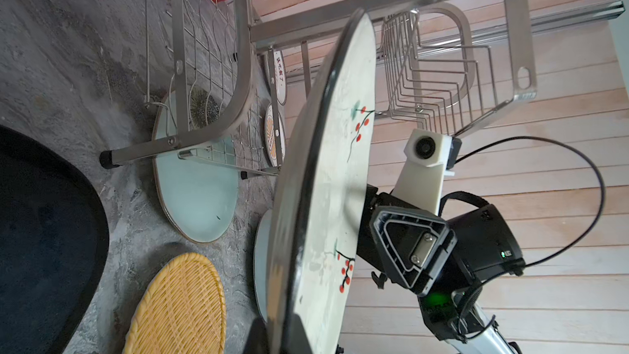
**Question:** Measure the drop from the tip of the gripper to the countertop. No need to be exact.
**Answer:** ~0.19 meters

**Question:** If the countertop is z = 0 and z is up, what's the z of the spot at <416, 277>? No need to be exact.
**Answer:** ~0.26 meters

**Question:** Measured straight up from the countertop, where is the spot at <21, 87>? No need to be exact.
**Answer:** ~0.00 meters

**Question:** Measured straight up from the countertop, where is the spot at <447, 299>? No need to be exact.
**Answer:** ~0.30 meters

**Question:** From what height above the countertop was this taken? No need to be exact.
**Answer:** ~0.22 meters

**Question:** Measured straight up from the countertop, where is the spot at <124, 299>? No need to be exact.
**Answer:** ~0.00 meters

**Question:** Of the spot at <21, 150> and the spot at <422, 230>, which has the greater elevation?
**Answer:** the spot at <422, 230>

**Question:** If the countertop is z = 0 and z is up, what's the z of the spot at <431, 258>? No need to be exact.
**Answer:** ~0.27 meters

